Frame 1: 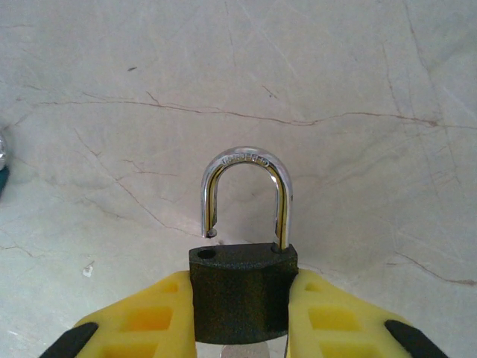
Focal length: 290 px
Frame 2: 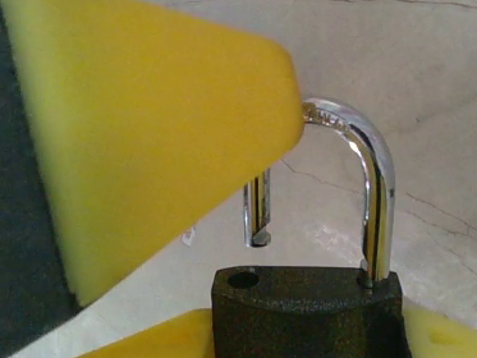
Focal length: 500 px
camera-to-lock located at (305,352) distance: 8 cm
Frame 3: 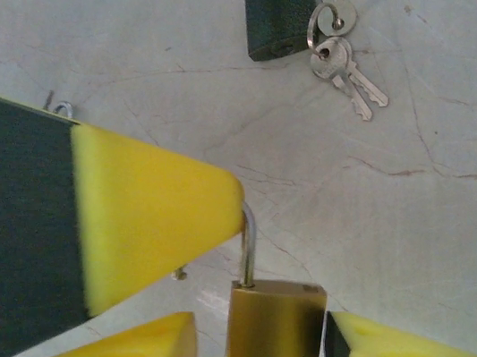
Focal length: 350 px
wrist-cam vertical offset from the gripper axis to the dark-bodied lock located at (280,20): up: 7 cm
